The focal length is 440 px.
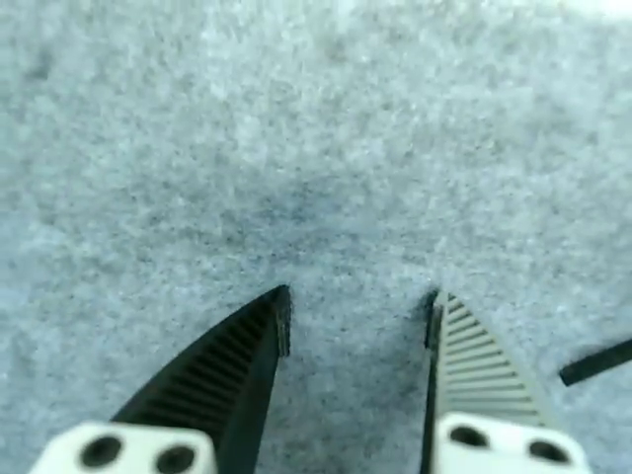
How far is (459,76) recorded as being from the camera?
120 mm

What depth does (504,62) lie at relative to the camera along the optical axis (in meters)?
0.118

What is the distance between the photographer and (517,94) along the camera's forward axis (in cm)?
12.0

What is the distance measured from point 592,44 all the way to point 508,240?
2.19 inches

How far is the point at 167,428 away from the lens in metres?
0.078

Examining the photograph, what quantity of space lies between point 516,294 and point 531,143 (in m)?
0.046

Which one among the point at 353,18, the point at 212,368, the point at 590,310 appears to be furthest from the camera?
the point at 590,310

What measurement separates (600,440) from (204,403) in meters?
0.135

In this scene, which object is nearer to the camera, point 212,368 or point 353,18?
point 212,368

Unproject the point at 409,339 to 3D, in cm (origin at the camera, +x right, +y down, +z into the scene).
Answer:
(3.1, 3.3, 14.6)

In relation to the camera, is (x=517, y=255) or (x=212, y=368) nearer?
(x=212, y=368)

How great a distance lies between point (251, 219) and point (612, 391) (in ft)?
0.411

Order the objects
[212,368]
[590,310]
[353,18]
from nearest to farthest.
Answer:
[212,368], [353,18], [590,310]

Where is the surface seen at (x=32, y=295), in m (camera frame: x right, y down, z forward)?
(-0.094, 0.019, 0.148)

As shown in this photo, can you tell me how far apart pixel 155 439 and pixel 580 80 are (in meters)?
0.129

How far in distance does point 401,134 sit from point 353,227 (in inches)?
1.20

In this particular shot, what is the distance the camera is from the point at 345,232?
13.6 cm

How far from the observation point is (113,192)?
136mm

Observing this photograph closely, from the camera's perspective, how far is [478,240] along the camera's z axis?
0.438 feet

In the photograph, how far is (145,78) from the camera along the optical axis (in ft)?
0.408

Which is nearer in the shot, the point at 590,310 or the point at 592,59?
the point at 592,59

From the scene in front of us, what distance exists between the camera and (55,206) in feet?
0.452

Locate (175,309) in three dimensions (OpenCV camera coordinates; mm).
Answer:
(-46, 24, 147)
